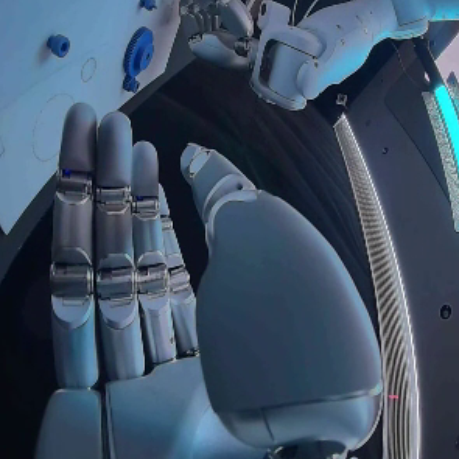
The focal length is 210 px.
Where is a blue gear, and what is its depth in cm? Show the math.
Location: (139, 53)
Edge pixels: (125, 89), (149, 29)
Size in the image = √((149 - 125)² + (89 - 29)²) = 65 px
True size ≈ 7.8 cm
Distance from the camera = focal length · true size / size in the image = 210 · 7.8 / 65 = 25.2 cm
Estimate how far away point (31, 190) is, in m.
0.176
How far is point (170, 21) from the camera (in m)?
0.286
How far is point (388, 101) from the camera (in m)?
2.046
